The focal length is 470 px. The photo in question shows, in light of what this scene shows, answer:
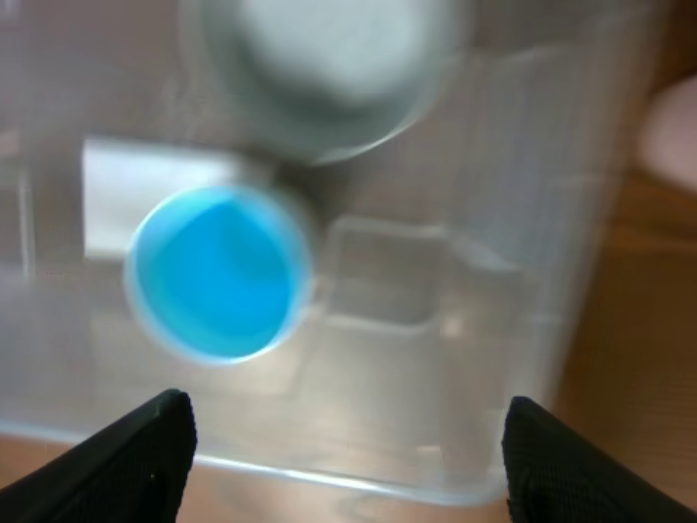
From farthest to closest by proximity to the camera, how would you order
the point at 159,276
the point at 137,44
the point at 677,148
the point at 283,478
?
the point at 283,478 > the point at 137,44 > the point at 677,148 > the point at 159,276

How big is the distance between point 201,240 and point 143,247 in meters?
0.026

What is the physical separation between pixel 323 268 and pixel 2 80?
23.2 cm

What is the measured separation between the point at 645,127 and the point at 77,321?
0.391 meters

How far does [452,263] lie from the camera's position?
30.5cm

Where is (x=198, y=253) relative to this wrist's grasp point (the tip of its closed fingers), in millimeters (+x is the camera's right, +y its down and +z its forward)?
(-71, -38, 132)

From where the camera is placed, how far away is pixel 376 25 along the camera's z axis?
0.258 meters

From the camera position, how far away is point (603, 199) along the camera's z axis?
290 mm

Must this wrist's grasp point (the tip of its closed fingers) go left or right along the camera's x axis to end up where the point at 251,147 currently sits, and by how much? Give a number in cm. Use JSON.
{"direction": "left", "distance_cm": 5.9}

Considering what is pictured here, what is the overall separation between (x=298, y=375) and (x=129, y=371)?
4.86 inches

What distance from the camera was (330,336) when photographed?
0.323m

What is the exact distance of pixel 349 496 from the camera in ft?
1.178

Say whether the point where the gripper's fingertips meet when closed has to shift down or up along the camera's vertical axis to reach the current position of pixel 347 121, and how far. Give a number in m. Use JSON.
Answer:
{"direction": "up", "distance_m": 0.113}

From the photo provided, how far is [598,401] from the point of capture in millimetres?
326

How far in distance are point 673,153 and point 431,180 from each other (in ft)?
0.421

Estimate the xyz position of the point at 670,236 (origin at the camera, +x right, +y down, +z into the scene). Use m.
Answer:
(0.200, -0.016, 0.293)

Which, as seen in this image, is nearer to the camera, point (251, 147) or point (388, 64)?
point (388, 64)

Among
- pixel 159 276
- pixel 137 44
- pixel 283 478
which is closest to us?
pixel 159 276

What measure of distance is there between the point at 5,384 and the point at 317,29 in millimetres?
338

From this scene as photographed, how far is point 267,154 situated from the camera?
292 mm

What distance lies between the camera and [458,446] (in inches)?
13.48

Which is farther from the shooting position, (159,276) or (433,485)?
(433,485)

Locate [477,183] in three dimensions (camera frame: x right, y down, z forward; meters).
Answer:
(0.079, -0.048, 0.291)

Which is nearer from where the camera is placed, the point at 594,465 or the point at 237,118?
the point at 594,465

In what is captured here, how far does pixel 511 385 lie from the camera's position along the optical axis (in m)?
0.327

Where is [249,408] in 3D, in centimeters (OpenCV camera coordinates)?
(-7.3, 10.7, 34.2)

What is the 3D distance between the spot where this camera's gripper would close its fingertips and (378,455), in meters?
0.276
